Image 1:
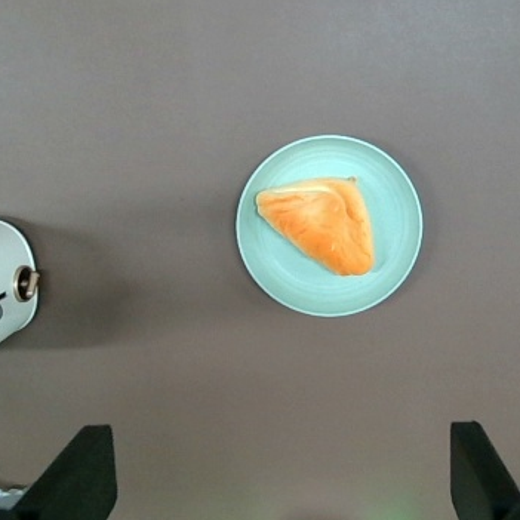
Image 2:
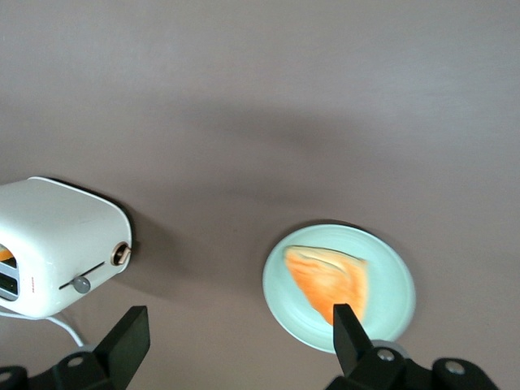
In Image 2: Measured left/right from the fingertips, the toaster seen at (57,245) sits 25.4 cm left.
